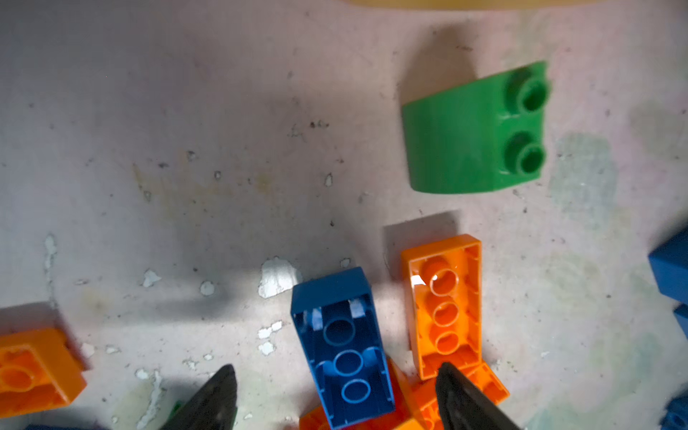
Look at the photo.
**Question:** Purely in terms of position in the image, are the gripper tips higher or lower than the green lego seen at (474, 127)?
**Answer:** lower

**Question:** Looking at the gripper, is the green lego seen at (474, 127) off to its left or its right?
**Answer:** right

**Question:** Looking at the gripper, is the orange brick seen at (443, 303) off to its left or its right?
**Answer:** right

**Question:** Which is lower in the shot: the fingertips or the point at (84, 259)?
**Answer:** the fingertips

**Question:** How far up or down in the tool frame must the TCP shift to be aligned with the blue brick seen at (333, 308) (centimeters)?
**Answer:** up: 2.0 cm

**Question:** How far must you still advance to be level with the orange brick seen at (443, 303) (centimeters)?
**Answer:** 2.0 cm

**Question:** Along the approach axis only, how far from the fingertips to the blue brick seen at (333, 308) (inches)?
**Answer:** 0.4 in

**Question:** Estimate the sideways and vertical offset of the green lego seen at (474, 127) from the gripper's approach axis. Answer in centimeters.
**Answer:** right: 4.2 cm; up: 8.1 cm

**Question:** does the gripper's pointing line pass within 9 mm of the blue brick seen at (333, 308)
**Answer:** no

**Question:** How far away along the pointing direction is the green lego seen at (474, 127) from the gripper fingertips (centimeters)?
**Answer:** 1.5 cm

